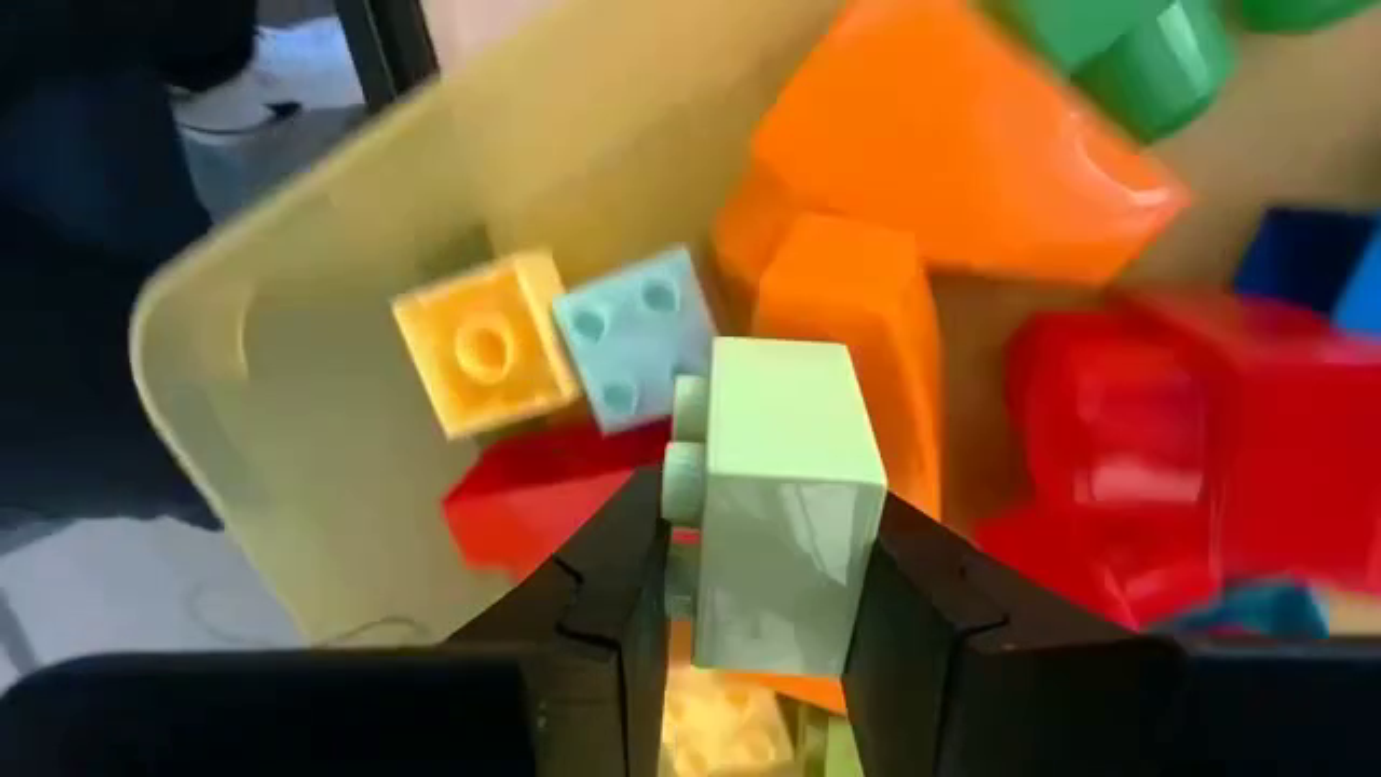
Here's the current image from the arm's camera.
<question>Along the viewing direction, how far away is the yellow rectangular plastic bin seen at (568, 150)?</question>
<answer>It's about 16.0 centimetres away.</answer>
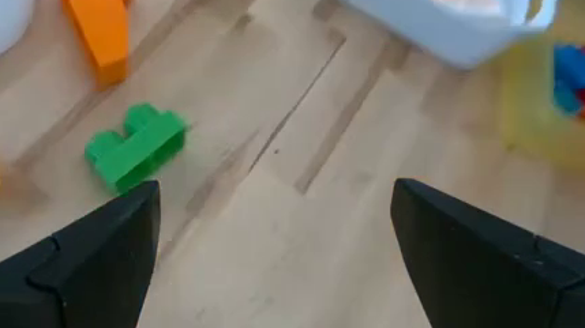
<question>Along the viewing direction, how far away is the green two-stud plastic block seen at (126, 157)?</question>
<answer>It's about 28.4 centimetres away.</answer>
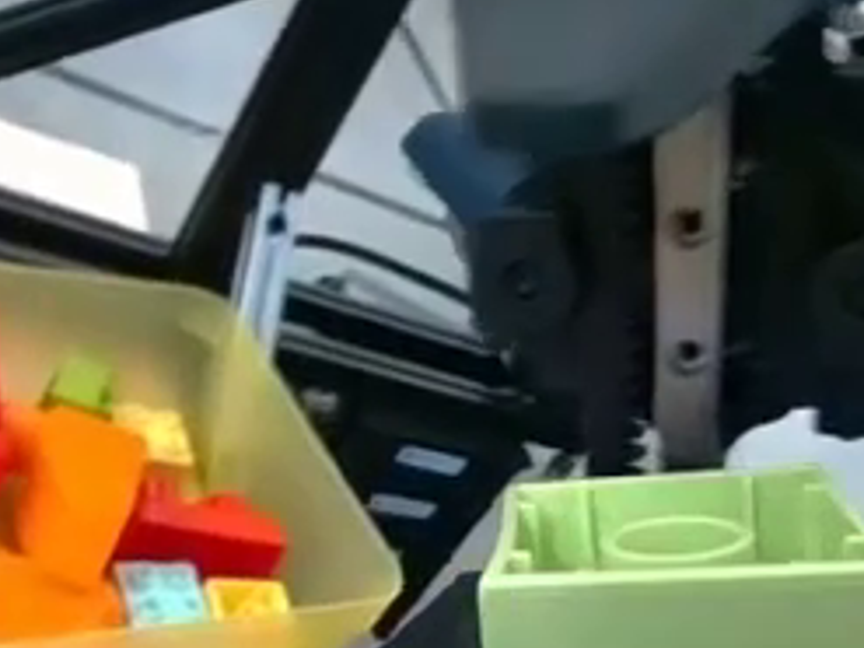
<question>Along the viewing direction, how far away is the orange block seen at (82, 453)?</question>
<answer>It's about 41.5 centimetres away.</answer>
